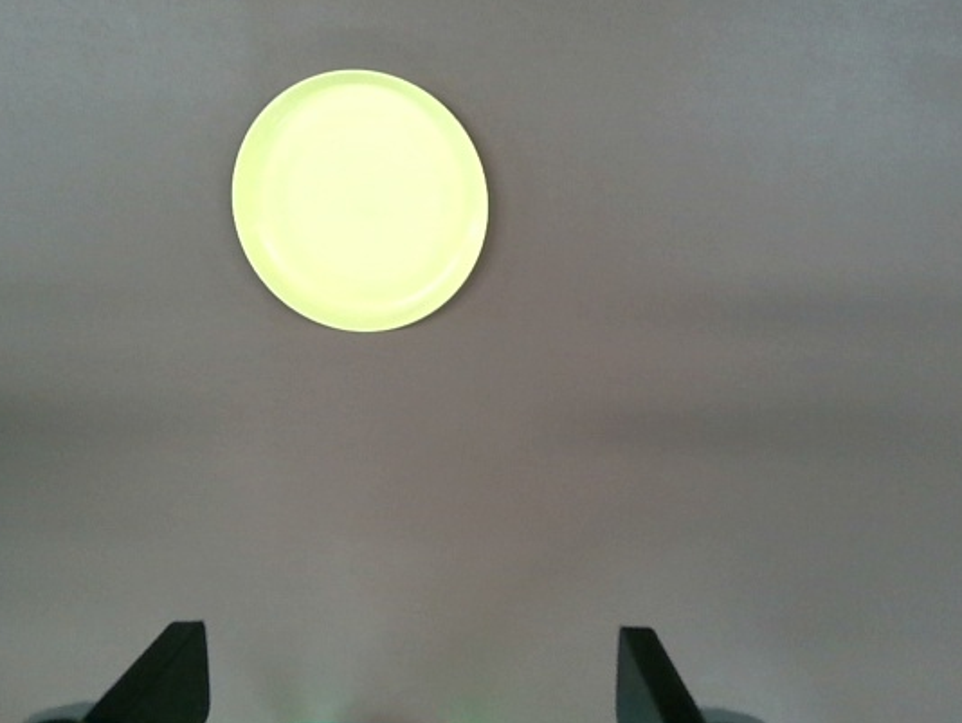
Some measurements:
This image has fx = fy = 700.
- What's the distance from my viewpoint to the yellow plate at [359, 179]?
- 51.1 cm
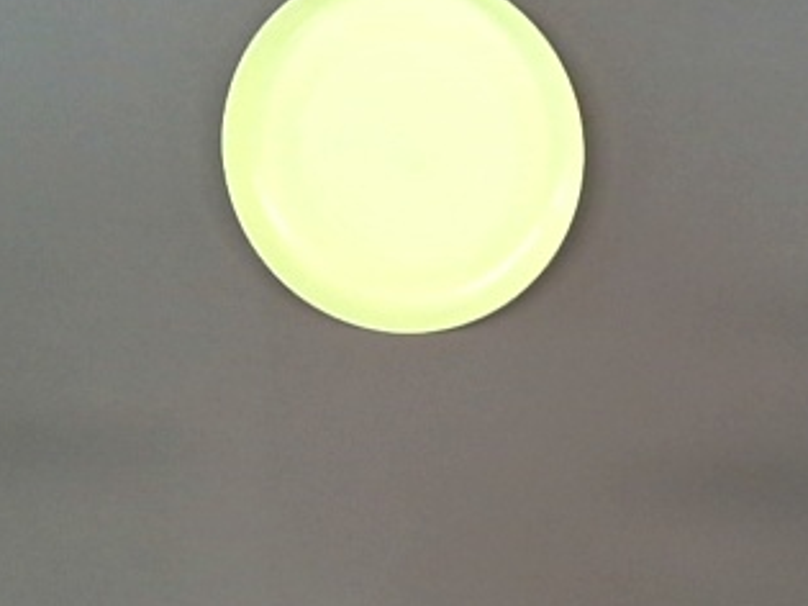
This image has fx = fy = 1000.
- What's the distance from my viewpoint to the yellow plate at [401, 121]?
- 51.4 cm
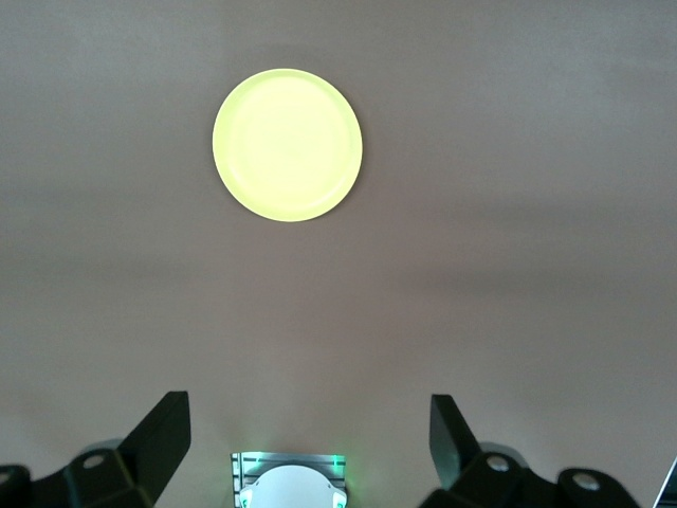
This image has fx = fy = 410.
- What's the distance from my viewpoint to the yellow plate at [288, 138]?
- 51.5 cm
